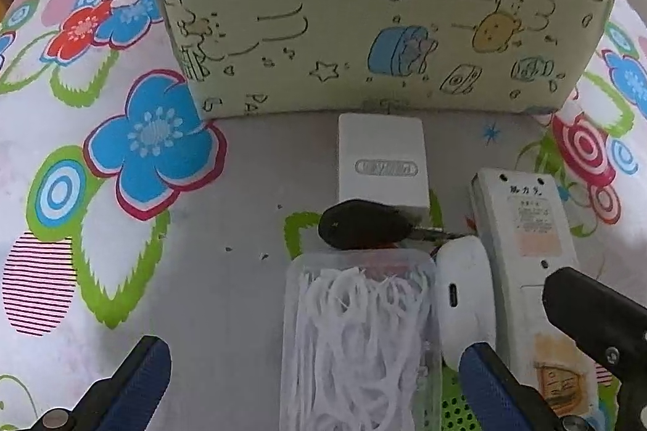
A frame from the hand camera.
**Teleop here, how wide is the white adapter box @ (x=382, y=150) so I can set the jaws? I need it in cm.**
About 3.9 cm.

